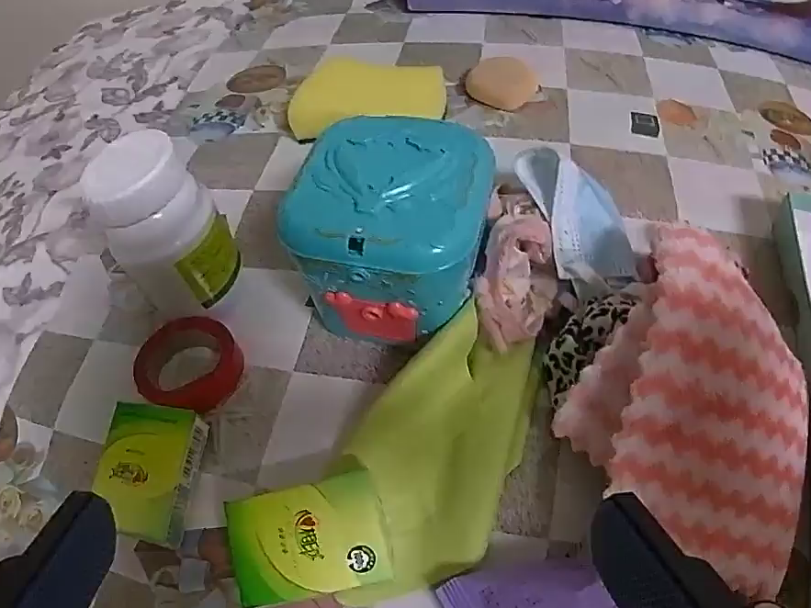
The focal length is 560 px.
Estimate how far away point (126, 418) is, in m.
0.258
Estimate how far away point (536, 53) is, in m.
0.386
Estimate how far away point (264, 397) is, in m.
0.276
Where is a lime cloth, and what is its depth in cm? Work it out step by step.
Location: (441, 440)
Opposite edges: (373, 604), (478, 324)
Size in the image = √((478 - 373)² + (604 - 324)²) = 299 px
True size ≈ 12.6 cm
Depth = focal length × true size / size in the image = 560 × 12.6 / 299 = 23.6 cm
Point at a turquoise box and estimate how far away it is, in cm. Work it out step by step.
Location: (385, 208)
Opposite edges: (281, 205), (480, 246)
Size in the image = √((480 - 281)² + (246 - 205)²) = 203 px
True size ≈ 8.0 cm
Depth = focal length × true size / size in the image = 560 × 8.0 / 203 = 22.1 cm
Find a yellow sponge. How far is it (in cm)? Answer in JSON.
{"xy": [343, 87], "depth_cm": 35.3}
